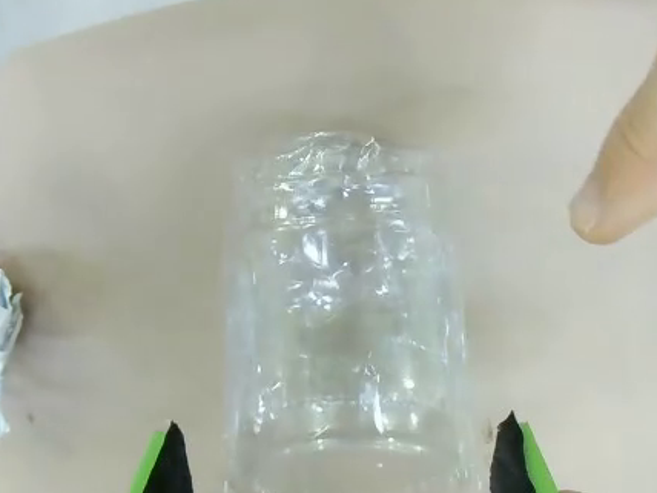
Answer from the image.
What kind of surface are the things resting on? A plain beige surface
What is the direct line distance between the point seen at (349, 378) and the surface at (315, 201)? 2.5 inches.
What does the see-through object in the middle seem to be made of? Clear plastic
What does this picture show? A clear, shiny, cup-like object lies between two black and green gripper tips, with a fingertip at the right and a crumpled whitish item at the left edge.
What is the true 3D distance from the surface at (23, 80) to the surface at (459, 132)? 6.0 inches.
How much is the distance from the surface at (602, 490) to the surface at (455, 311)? 4.6 inches.
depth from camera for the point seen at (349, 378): 7.6 inches.
